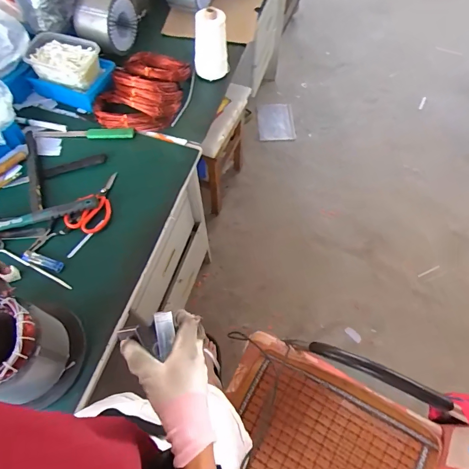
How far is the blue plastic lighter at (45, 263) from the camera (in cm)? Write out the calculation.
Edge pixels: (22, 254), (63, 269)
Actual span across the line of sight ≈ 8.8 cm
Apparent span = √((63 - 22)² + (269 - 254)²) = 44 px
Focal length ≈ 370 px
Depth = focal length · actual span / apparent span = 370 · 8.8 / 44 = 74.0 cm
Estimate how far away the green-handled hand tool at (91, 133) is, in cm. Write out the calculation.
Edge pixels: (36, 132), (134, 135)
Actual span across the line of sight ≈ 24.2 cm
Apparent span = √((134 - 36)² + (135 - 132)²) = 98 px
Depth = focal length · actual span / apparent span = 370 · 24.2 / 98 = 91.4 cm
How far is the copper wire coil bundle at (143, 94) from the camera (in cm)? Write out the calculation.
Edge pixels: (96, 99), (183, 98)
Actual span across the line of sight ≈ 21.9 cm
Apparent span = √((183 - 96)² + (99 - 98)²) = 87 px
Depth = focal length · actual span / apparent span = 370 · 21.9 / 87 = 93.1 cm
